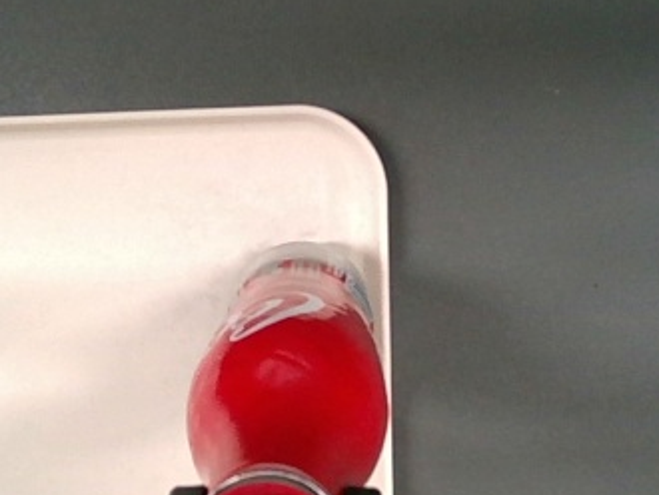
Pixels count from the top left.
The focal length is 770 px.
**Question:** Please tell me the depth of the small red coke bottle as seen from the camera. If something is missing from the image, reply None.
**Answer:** 0.170m.

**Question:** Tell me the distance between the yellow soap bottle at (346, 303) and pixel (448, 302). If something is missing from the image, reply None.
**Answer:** None

